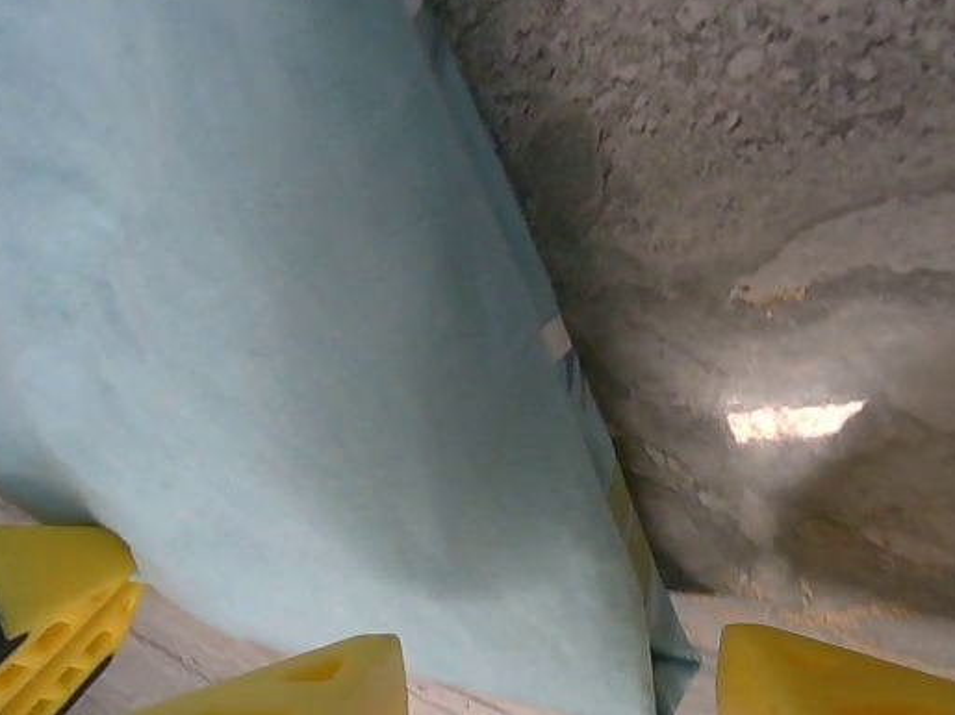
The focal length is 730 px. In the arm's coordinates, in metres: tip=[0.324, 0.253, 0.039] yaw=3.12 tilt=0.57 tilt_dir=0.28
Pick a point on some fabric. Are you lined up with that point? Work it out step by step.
Fabric: at (264, 343)
Going straight down, the gripper lands at: (617, 580)
Error right in the picture ≈ -0.057 m
Error up in the picture ≈ 0.027 m
Picture right, in the arm's axes = (cos(yaw), sin(yaw)) = (cos(3.12), sin(3.12)) = (-1.000, 0.022)
Picture up, in the arm's axes = (-sin(yaw), cos(yaw)) = (-0.022, -1.000)
Move = error right · picture right + error up · picture up = -0.057 · (-1.000, 0.022) + 0.027 · (-0.022, -1.000) = (0.056, -0.028) m
Target = tip + move = (0.324, 0.253) + (0.056, -0.028) = (0.380, 0.225) m
Distance to move = √(0.056² + (-0.028)²) = 0.063 m
Lined up (within 0.02 m)? 0.063 ≥ 0.02, so no
